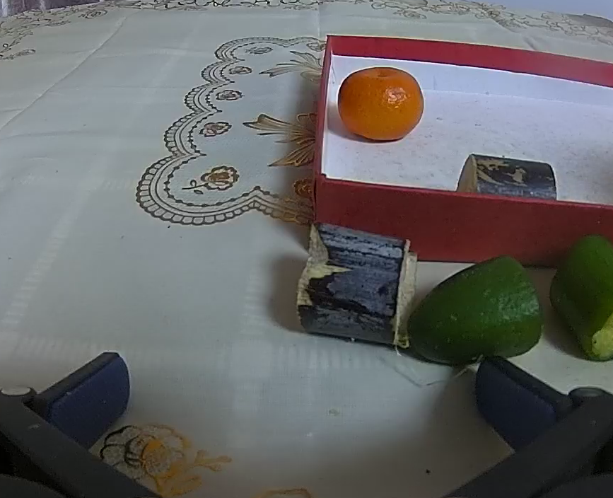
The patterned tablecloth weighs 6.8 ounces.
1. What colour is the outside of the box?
Red
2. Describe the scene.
A red box with a white interior sits on a pale, flower-patterned tablecloth, holding an orange citrus fruit and a dark cylindrical piece. In front of the box are another dark cylindrical piece and two green cut pieces. Two gripper fingers show at the bottom of the view.
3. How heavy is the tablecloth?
6.8 ounces
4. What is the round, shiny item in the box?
It is a small orange citrus fruit, like a mandarin.
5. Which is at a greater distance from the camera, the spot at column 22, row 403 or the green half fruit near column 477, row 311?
The green half fruit near column 477, row 311.
